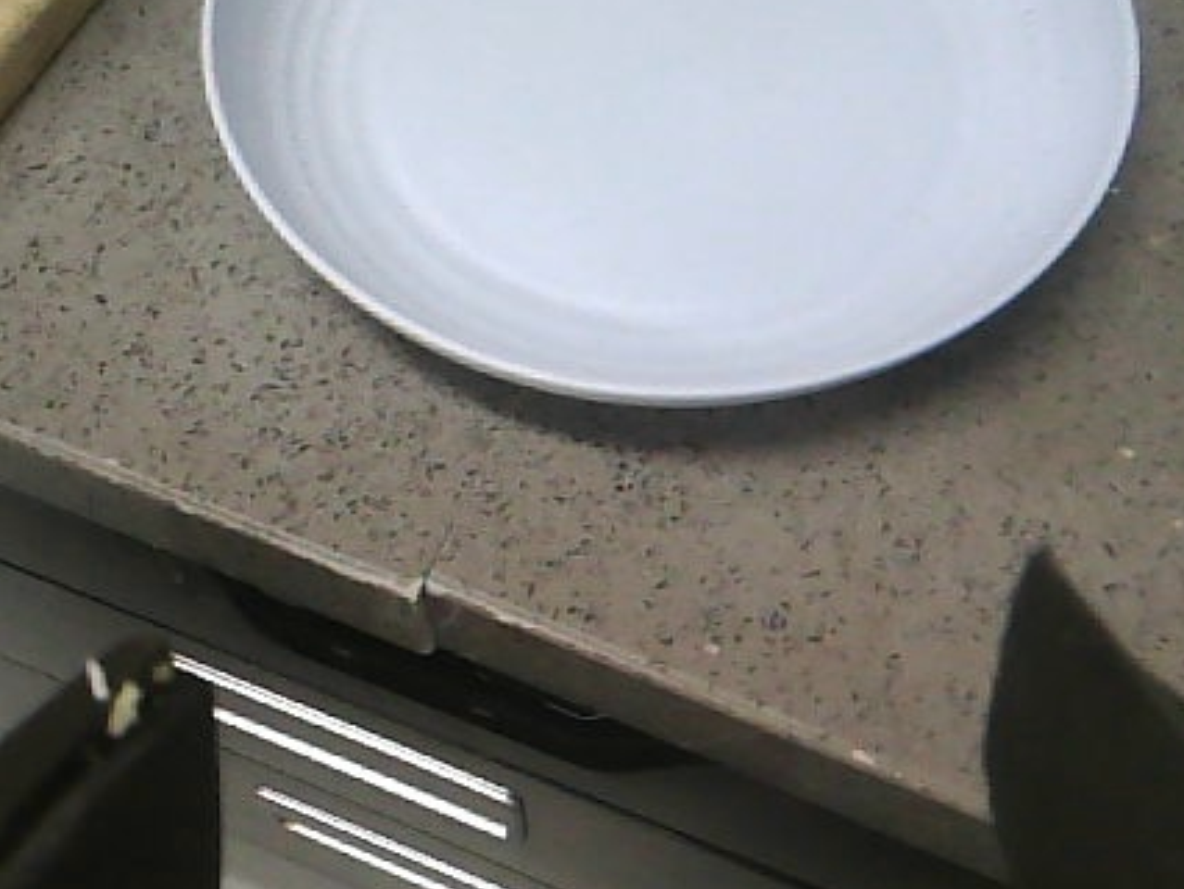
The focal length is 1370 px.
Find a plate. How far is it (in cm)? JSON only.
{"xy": [676, 62], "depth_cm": 36.2}
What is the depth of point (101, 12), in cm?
37.6
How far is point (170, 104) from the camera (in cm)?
36.0
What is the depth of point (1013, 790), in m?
0.109
